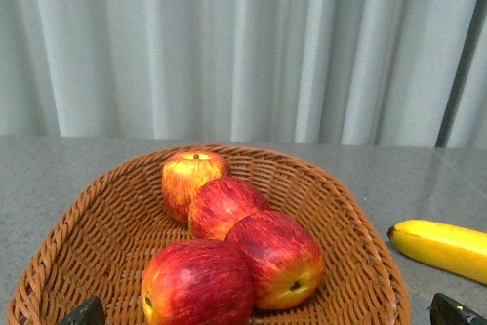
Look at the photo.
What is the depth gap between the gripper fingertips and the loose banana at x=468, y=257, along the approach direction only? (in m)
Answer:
About 0.193 metres.
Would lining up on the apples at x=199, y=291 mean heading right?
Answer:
No.
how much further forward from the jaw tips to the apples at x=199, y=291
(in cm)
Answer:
About 10.0 centimetres.
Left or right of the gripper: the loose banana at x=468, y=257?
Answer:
Right.
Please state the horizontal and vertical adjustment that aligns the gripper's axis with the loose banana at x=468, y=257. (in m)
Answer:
Right: 0.201 metres and down: 0.125 metres.
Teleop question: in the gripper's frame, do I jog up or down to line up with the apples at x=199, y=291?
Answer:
Down.
